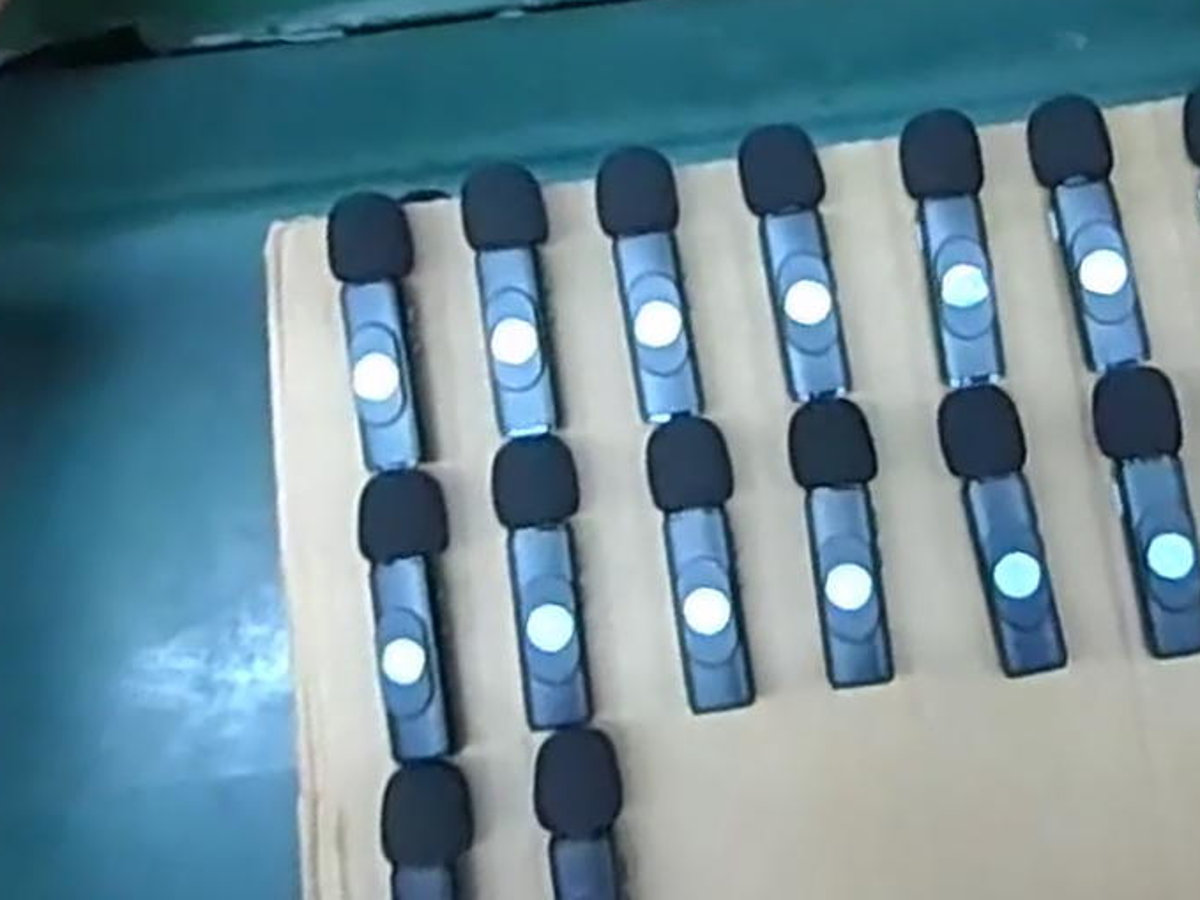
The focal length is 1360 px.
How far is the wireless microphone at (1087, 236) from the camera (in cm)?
33.1
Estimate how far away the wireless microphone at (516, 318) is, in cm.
33.0
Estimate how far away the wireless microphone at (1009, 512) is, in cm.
31.7
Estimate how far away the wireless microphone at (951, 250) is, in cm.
33.0
